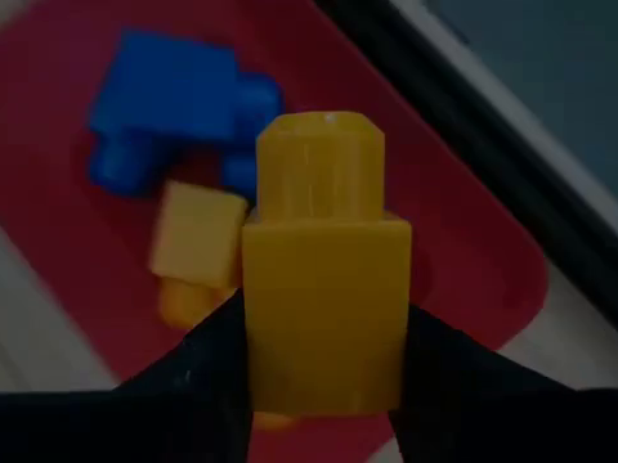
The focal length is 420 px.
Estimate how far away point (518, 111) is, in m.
0.182
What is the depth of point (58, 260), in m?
0.168
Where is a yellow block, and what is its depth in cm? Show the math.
Location: (326, 290)
Edges: (326, 112), (326, 416)
Span in pixels = 416 - 112 = 304 px
Actual span ≈ 6.1 cm
Depth = focal length · actual span / span in pixels = 420 · 6.1 / 304 = 8.4 cm
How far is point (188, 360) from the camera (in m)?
0.068
